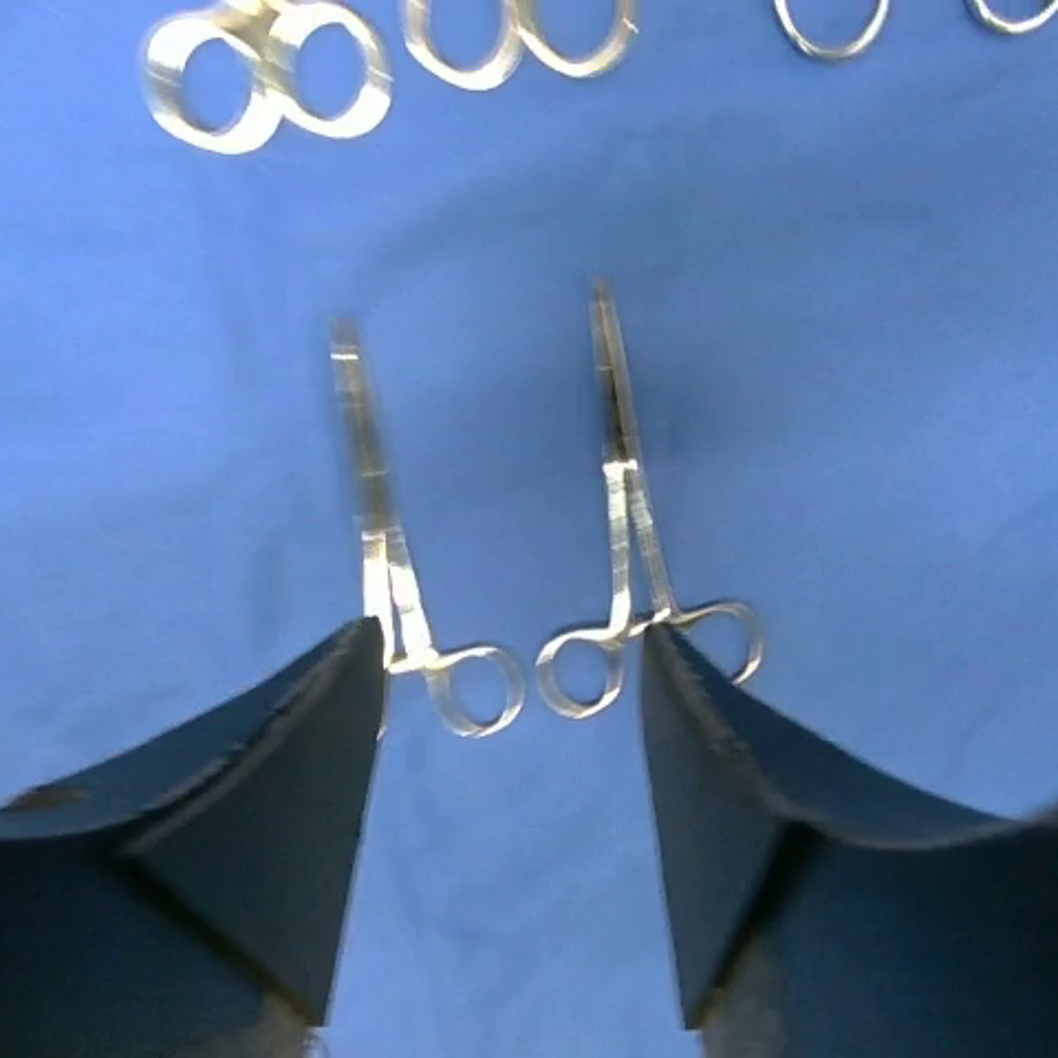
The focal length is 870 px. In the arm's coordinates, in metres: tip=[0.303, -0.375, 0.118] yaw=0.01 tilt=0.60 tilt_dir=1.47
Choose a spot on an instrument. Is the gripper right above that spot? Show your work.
Instrument: pixel (627, 490)
Going straight down, the gripper lands at: (502, 503)
Error right in the picture: about 0.034 m
Error up in the picture: about 0.004 m
Picture right, in the arm's axes = (cos(yaw), sin(yaw)) = (cos(0.01), sin(0.01)) = (1.000, 0.010)
Picture up, in the arm's axes = (-sin(yaw), cos(yaw)) = (-0.010, 1.000)
Move = error right * picture right + error up * picture up = 0.034 * (1.000, 0.010) + 0.004 * (-0.010, 1.000) = (0.034, 0.004) m
Goal = tip + move = (0.303, -0.375) + (0.034, 0.004) = (0.337, -0.371) m
Length of the move = sqrt(0.034^2 + 0.004^2) = 0.034 m
Lined up (within 0.02 m)? 0.034 >= 0.02, so no
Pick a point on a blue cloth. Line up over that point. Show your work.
Blue cloth: pixel (931, 276)
Going straight down, the gripper lands at: (502, 503)
Error right in the picture: about 0.112 m
Error up in the picture: about 0.061 m
Picture right, in the arm's axes = (cos(yaw), sin(yaw)) = (cos(0.01), sin(0.01)) = (1.000, 0.010)
Picture up, in the arm's axes = (-sin(yaw), cos(yaw)) = (-0.010, 1.000)
Move = error right * picture right + error up * picture up = 0.112 * (1.000, 0.010) + 0.061 * (-0.010, 1.000) = (0.111, 0.062) m
Goal = tip + move = (0.303, -0.375) + (0.111, 0.062) = (0.414, -0.313) m
Length of the move = sqrt(0.111^2 + 0.062^2) = 0.127 m
Lined up to begin with (within 0.02 m)? 0.127 >= 0.02, so no
